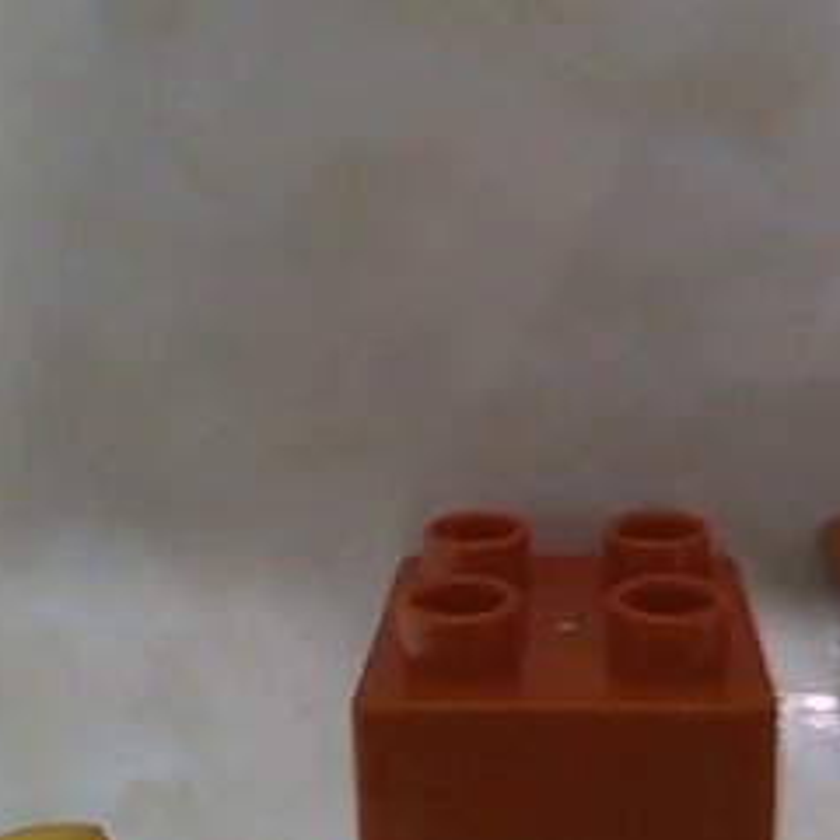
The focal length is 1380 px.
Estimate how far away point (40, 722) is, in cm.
13.7
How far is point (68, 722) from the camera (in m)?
0.14
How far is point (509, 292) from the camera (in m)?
0.12
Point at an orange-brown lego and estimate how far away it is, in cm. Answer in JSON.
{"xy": [561, 719], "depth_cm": 9.9}
